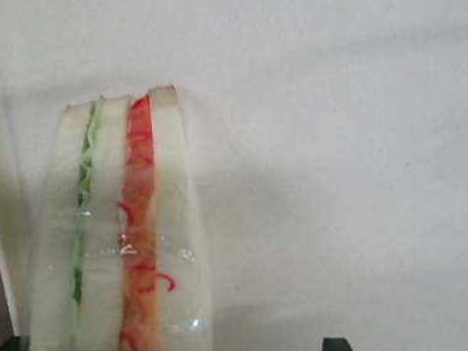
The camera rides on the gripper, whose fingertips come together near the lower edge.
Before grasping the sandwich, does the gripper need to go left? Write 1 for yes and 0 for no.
1

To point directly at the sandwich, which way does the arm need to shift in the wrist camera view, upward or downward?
Up.

